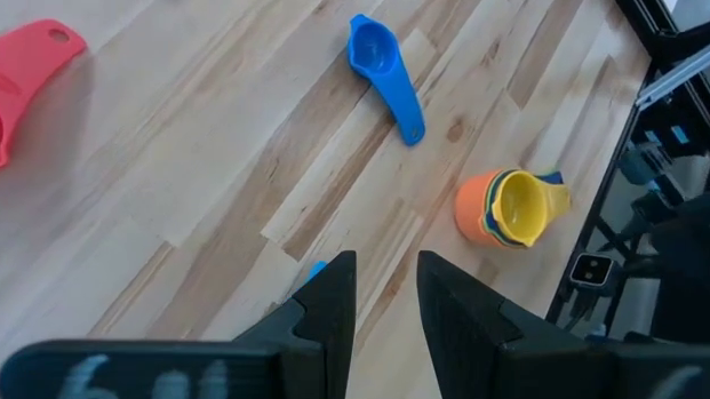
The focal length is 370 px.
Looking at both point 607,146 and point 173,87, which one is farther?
point 607,146

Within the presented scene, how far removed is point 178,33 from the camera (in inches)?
11.83

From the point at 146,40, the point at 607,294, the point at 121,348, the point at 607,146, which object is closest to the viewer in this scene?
the point at 121,348

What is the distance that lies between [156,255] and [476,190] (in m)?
0.301

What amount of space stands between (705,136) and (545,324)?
2.906ft

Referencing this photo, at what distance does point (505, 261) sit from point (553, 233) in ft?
0.320

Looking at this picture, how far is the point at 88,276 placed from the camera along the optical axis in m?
0.263

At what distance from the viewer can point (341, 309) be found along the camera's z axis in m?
0.071

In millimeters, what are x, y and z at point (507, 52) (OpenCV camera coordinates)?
(194, -188, 471)

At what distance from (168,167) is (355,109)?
0.581 ft

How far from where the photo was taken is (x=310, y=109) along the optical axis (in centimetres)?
34.7

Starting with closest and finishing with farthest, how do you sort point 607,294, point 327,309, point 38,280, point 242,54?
point 327,309
point 38,280
point 242,54
point 607,294

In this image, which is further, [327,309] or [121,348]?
[327,309]

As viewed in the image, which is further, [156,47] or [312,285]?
[156,47]

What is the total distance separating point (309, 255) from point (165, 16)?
23.0 cm

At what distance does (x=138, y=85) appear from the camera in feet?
0.935

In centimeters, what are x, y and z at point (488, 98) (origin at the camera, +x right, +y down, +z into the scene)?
(16.3, -12.3, 45.1)

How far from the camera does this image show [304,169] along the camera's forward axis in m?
0.341

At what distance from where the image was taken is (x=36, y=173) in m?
0.254

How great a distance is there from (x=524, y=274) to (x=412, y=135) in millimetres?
234

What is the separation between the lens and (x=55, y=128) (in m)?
0.260

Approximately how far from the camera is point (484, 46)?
1.488 ft

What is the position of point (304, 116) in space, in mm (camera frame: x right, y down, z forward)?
(-46, -77, 344)
